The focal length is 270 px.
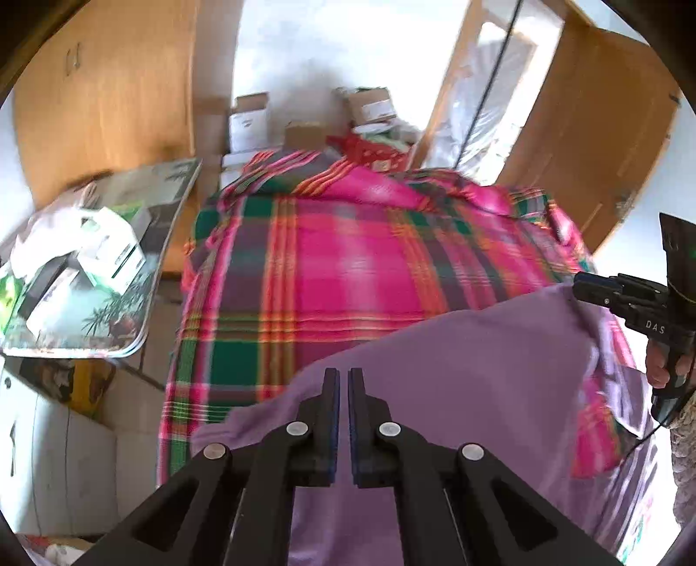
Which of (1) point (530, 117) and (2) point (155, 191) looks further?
(1) point (530, 117)

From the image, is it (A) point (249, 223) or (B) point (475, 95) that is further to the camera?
(B) point (475, 95)

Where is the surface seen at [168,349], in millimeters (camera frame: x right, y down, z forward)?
(-622, 155, 786)

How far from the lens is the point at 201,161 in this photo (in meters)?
0.583

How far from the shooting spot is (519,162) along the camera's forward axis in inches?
53.19

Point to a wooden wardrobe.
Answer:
(109, 87)

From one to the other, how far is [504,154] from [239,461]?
2.205m

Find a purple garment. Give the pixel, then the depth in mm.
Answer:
(478, 370), 203 mm

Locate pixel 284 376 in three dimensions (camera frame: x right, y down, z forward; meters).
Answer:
(-0.043, 0.051, 0.182)

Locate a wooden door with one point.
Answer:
(587, 131)

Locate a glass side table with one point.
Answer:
[108,318]

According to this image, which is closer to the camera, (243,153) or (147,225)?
(147,225)

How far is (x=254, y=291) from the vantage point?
217mm

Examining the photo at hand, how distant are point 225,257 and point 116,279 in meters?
0.240

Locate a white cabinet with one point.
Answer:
(44,457)

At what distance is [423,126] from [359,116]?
39.9 cm

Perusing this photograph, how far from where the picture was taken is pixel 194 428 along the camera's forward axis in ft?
0.478

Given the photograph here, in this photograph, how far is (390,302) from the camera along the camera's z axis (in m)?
0.241

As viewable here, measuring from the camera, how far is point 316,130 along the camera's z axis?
86.4cm

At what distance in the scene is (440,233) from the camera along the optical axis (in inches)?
12.96

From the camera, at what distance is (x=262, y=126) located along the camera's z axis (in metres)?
0.900

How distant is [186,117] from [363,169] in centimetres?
55.8
